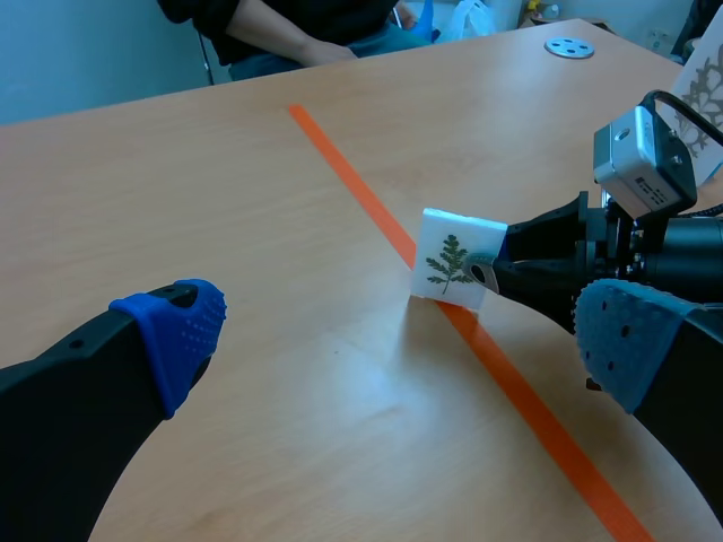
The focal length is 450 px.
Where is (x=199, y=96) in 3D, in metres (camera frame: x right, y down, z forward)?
(-0.201, -0.223, 0.536)

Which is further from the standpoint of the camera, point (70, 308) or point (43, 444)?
point (70, 308)

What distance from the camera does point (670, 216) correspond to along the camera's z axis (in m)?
0.21

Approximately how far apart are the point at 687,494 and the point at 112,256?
444 millimetres

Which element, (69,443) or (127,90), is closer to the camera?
(69,443)

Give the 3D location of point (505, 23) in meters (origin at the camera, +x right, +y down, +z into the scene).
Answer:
(0.786, -1.441, 2.465)

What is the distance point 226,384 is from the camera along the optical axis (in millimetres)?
301

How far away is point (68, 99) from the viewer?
91.3 cm

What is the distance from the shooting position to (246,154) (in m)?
0.47

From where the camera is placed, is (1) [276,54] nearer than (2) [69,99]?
Yes

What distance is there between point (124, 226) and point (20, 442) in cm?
37.9

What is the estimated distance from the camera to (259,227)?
39.7 centimetres

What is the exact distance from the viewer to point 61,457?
0.221ft

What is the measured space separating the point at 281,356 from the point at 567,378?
202mm

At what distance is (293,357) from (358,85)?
39.4 centimetres

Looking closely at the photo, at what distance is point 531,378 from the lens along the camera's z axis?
0.31m

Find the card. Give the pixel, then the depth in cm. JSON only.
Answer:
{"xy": [454, 258], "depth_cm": 31.1}

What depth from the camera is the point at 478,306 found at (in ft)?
1.12
